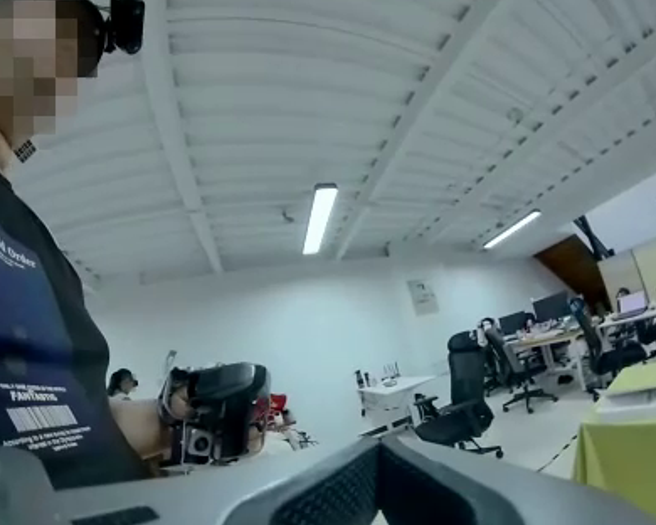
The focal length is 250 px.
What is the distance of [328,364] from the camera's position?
3.355 metres

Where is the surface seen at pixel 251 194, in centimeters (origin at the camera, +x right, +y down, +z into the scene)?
(-80.3, -71.9, 270.3)

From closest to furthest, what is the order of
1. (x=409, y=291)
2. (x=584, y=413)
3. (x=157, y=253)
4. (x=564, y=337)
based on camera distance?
(x=584, y=413) → (x=564, y=337) → (x=157, y=253) → (x=409, y=291)

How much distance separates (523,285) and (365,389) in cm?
452.6

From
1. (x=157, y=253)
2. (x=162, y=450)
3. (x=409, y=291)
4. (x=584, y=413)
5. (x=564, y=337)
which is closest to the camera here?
(x=162, y=450)

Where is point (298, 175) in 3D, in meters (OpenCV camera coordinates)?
(-0.305, -0.873, 2.599)

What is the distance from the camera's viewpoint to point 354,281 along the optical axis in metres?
3.986

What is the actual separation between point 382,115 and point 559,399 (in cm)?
366.4

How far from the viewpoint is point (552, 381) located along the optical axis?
261.0cm

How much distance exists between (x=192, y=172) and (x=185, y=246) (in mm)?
1342

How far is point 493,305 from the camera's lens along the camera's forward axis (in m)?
4.227

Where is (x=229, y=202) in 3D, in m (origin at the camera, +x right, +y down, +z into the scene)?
(-1.053, -0.651, 2.744)

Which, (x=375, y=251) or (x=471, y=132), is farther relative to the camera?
(x=375, y=251)

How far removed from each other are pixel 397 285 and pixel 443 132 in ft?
8.030

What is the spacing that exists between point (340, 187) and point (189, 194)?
1.528m

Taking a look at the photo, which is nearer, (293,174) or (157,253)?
(293,174)

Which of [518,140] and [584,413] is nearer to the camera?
[584,413]

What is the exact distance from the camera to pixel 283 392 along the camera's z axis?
122.49 inches

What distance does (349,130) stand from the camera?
217.1cm

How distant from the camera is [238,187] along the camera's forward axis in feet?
8.440

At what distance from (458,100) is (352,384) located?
353.0 centimetres

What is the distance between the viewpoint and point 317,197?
224.1cm

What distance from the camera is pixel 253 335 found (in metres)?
3.398
